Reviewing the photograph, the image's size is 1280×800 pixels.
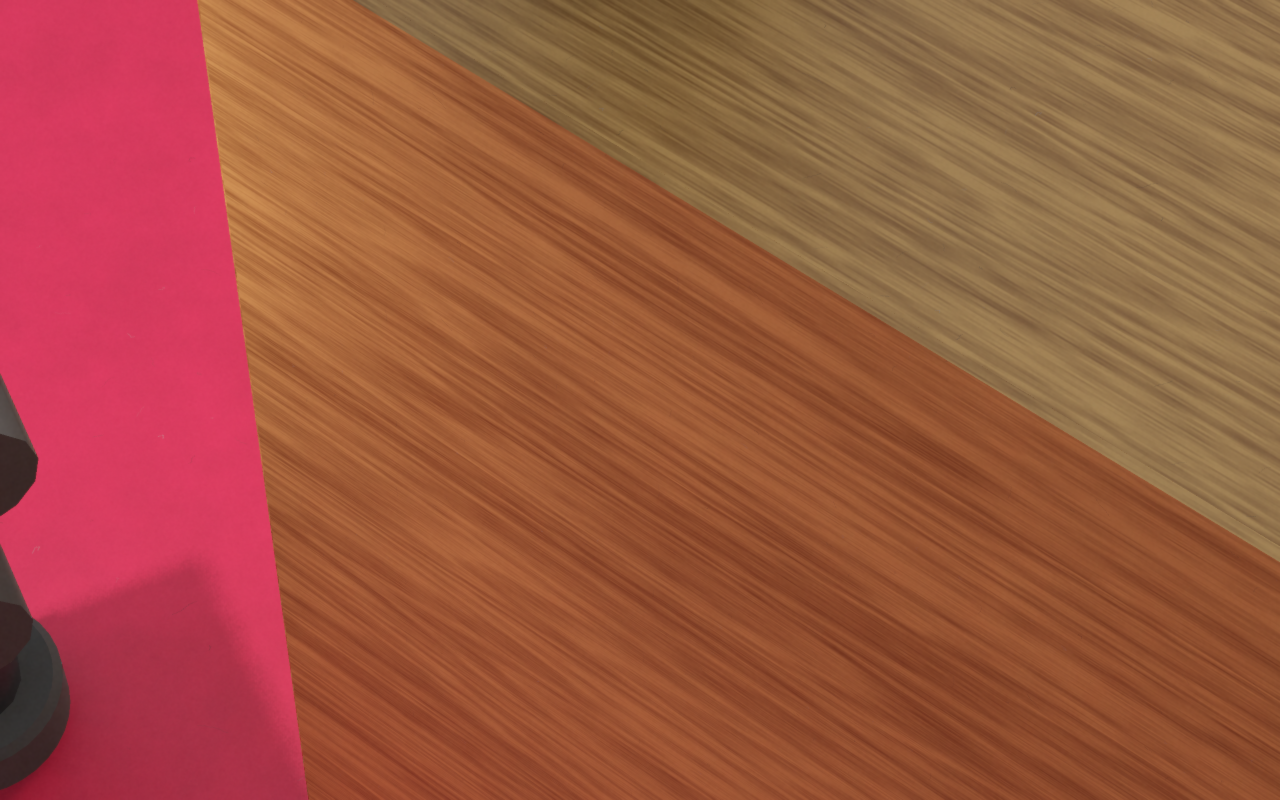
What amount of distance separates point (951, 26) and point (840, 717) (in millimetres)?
237

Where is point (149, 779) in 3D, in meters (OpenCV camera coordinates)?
(-0.234, 0.181, 1.293)

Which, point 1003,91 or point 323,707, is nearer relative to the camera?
point 1003,91

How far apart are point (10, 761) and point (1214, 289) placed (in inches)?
29.07

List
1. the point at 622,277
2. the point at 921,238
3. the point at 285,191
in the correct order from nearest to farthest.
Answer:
the point at 921,238
the point at 622,277
the point at 285,191

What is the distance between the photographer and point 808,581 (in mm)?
822

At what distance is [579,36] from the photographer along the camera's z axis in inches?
29.52

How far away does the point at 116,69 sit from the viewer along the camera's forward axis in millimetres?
1533

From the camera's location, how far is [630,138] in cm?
73.1

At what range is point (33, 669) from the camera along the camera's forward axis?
128.4 centimetres

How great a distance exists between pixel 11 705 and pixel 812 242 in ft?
2.23

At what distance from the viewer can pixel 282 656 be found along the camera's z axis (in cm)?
133.2

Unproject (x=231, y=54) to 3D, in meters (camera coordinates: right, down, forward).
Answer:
(-0.123, -0.104, 0.819)

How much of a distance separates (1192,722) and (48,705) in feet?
2.25

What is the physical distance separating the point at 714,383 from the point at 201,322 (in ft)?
2.34

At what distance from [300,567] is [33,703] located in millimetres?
262

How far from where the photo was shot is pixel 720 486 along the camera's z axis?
81.5cm

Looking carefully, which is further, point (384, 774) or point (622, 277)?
point (384, 774)

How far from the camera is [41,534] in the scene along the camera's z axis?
136.5 cm

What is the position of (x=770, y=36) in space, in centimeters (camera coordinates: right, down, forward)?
(3.6, -10.1, 75.3)

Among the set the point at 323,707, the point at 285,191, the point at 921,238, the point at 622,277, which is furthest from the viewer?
the point at 323,707

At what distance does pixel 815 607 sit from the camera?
831 mm

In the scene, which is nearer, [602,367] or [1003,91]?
[1003,91]
